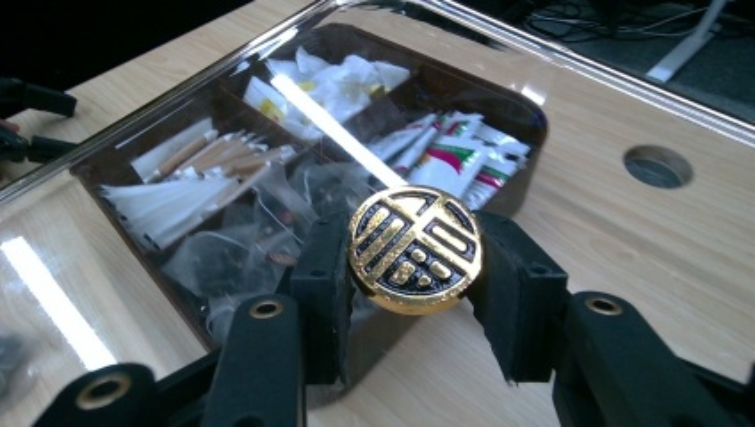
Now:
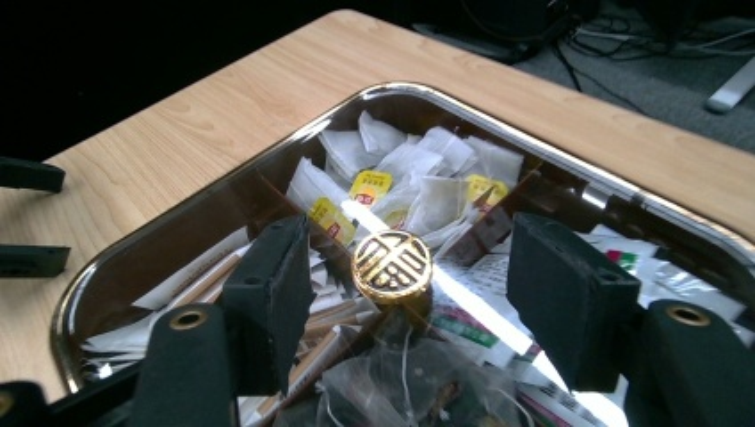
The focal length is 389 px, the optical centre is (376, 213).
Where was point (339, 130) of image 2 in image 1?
[281, 59]
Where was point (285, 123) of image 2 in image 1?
hidden
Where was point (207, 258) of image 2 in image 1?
[183, 139]
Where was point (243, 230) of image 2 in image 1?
[208, 120]
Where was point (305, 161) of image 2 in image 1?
[254, 78]
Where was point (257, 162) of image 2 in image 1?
[218, 76]
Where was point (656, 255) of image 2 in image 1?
[481, 119]
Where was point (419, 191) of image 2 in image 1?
[331, 90]
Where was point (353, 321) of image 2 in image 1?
[279, 159]
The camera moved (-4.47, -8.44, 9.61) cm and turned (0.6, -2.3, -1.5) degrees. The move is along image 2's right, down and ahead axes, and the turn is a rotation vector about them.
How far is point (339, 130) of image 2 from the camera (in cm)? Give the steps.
Match in image 1: (281, 59)
Lens distortion: small
With the camera's turn undone = (281, 59) rotated by (-0.6, 2.3, 1.5) degrees = (302, 63)
Parallax in y = 63 − 130 = -67 px
Pixels from centre = 63 − 213 = -150 px
Depth = (focal length × move down − pixels from centre × move ahead) / parallax = (389 × (-8.44) − (-150) × 9.61) / (-67) = (-3283.16 − (-1441.5)) / (-67) = -1841.66 / (-67) = 27.5 cm
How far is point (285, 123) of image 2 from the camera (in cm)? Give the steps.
Match in image 1: hidden, so can't triangulate
Estimated depth ≈ 35.8 cm
